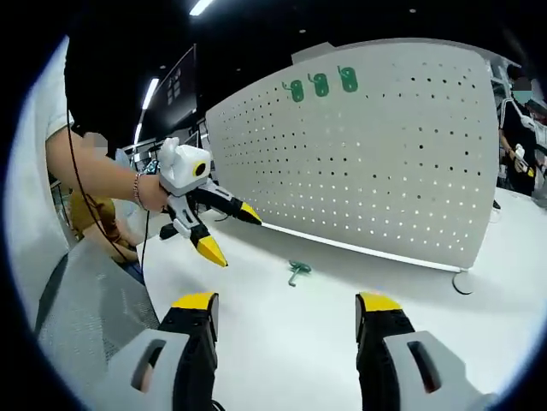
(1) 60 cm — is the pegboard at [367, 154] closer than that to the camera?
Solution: Yes
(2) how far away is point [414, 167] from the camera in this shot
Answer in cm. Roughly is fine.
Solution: Roughly 21 cm
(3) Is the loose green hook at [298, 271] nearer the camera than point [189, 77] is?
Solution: Yes
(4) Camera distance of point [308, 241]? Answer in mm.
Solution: Roughly 401 mm
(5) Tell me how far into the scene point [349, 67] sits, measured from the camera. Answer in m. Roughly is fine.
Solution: Roughly 0.21 m
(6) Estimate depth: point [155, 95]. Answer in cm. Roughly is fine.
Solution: Roughly 77 cm
